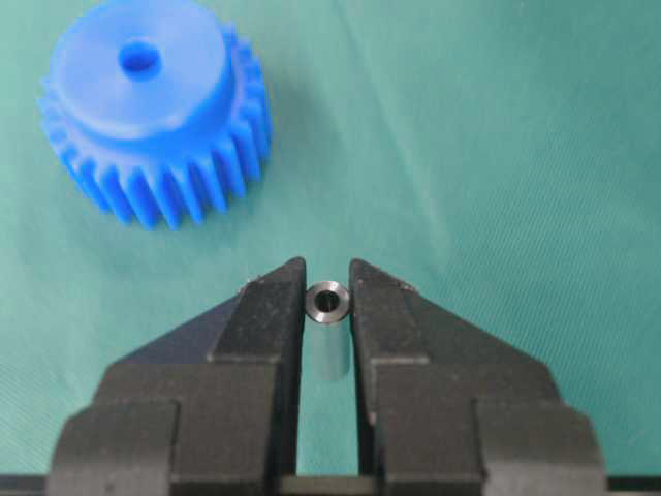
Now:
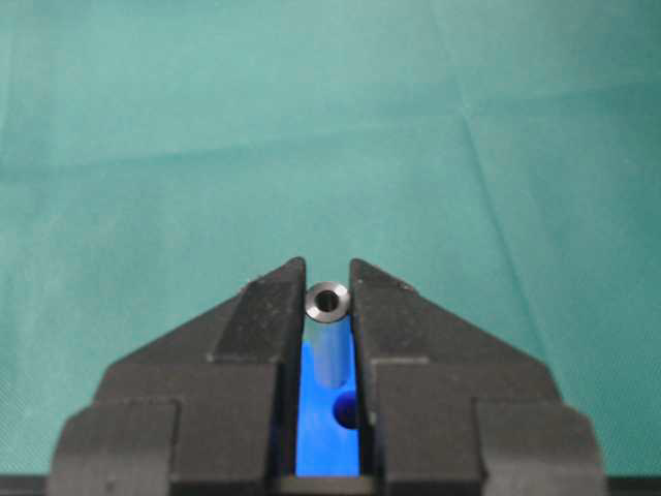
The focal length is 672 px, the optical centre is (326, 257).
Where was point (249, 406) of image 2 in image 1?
on the gripper
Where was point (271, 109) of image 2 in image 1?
out of view
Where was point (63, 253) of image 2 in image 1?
out of view
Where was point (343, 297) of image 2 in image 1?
moved
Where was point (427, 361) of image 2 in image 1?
on the gripper
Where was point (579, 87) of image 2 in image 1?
out of view
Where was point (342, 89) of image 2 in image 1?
out of view
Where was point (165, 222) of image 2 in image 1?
out of view
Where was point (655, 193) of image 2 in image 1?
out of view
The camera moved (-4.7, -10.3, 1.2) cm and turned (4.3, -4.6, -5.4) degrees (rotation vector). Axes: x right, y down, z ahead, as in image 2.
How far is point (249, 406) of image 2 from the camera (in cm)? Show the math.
Match in image 1: it moves with the camera, so can't triangulate
Estimated depth ≈ 8.5 cm
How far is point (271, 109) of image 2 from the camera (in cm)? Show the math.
Match in image 1: out of view, so can't triangulate
Estimated depth ≈ 35.0 cm
